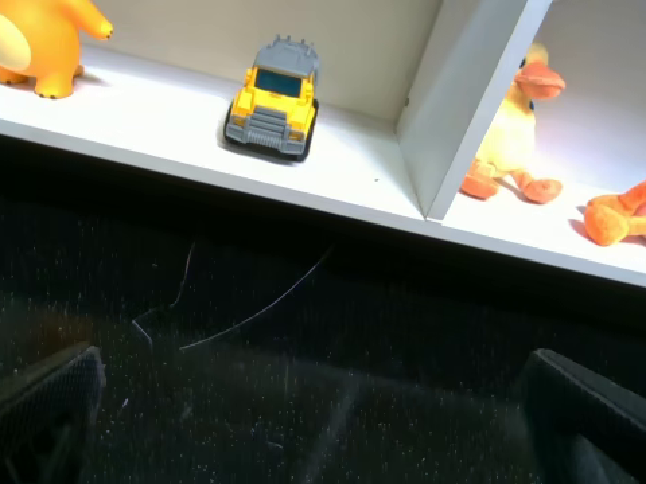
From the viewpoint of this photo, the point at (385,461) is 25.4 cm away.
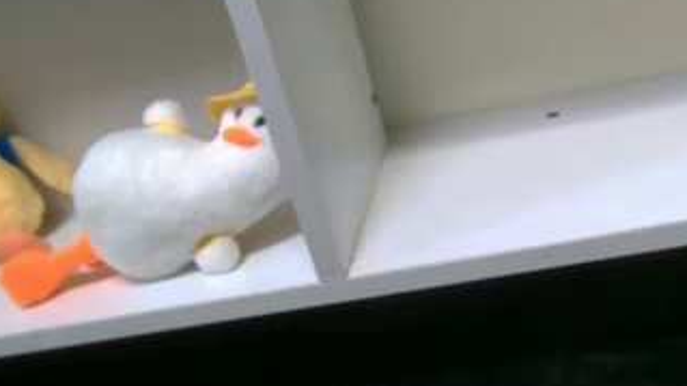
From the viewpoint of this photo, the point at (597,145) is 38.2 cm away.
